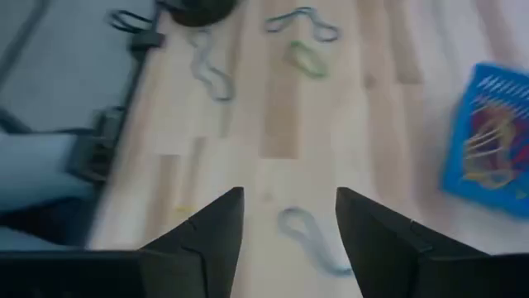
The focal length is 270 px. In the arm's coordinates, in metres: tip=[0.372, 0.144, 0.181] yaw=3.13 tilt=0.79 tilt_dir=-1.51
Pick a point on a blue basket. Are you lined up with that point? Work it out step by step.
Blue basket: pixel (497, 94)
Going straight down, the gripper lands at: (288, 245)
Gap right in the image: about 0.248 m
Gap up in the image: about 0.164 m
Image right, in the arm's axes = (cos(yaw), sin(yaw)) = (cos(3.13), sin(3.13)) = (-1.000, 0.012)
Image up, in the arm's axes = (-sin(yaw), cos(yaw)) = (-0.012, -1.000)
Move = gap right * image right + gap up * image up = 0.248 * (-1.000, 0.012) + 0.164 * (-0.012, -1.000) = (-0.250, -0.161) m
Target = tip + move = (0.372, 0.144) + (-0.250, -0.161) = (0.122, -0.017) m
Length of the move = sqrt((-0.250)^2 + (-0.161)^2) = 0.297 m
Lined up (within 0.02 m)? 0.297 >= 0.02, so no
